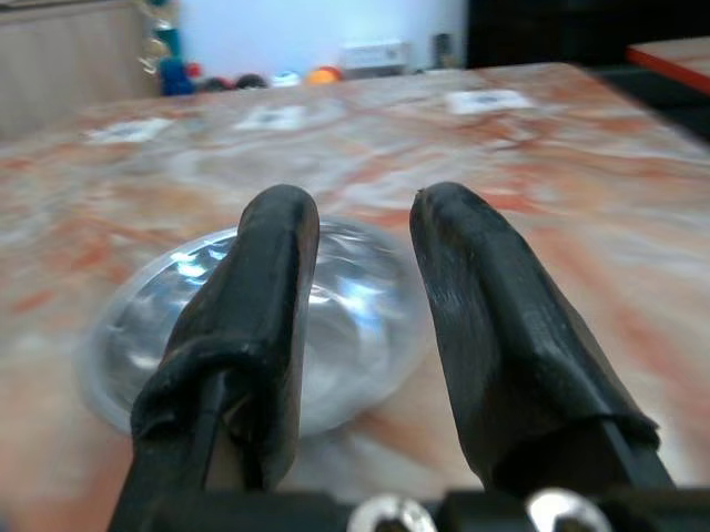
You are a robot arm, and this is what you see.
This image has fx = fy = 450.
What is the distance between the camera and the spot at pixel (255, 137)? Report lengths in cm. Roughly 60.3 cm from the viewpoint.
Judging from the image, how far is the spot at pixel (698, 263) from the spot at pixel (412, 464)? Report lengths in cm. Looks like 21.1 cm.
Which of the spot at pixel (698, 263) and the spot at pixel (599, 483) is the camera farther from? The spot at pixel (698, 263).
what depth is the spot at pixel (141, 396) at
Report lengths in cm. The spot at pixel (141, 396) sits about 6.9 cm away.
